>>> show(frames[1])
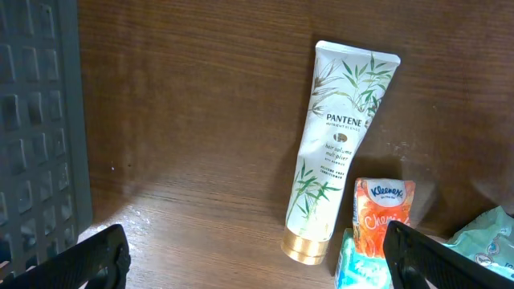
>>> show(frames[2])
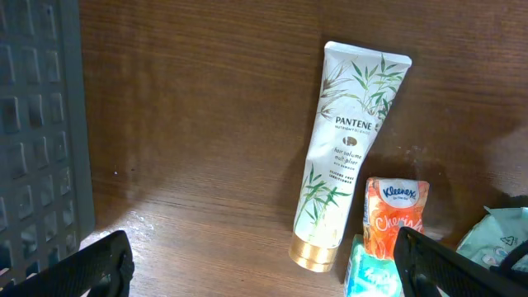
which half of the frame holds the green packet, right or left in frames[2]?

right

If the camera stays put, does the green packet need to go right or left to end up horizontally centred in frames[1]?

left

